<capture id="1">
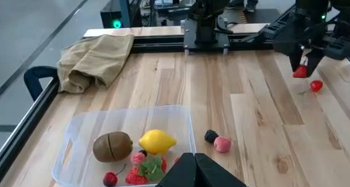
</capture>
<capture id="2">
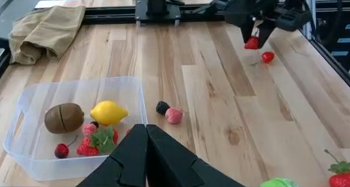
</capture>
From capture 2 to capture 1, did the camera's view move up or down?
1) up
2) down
1)

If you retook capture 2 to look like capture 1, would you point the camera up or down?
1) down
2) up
2)

